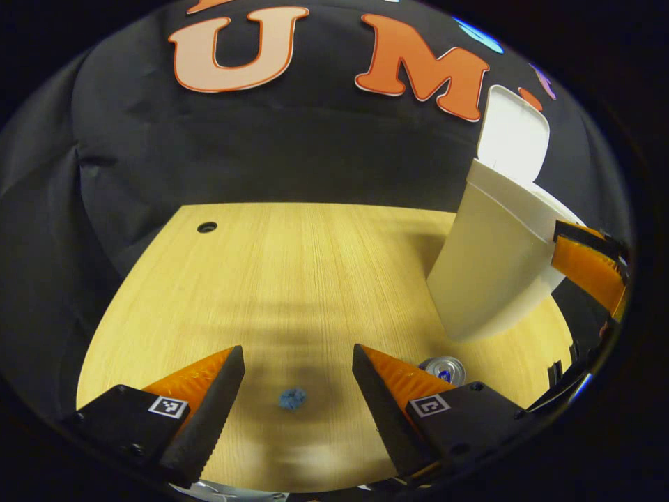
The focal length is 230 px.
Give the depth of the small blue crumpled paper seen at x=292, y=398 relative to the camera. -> Somewhere near 191 mm.
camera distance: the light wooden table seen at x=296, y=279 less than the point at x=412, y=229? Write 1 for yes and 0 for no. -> 1
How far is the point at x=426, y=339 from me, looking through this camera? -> Looks like 290 mm.
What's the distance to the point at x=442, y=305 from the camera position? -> The depth is 327 mm.
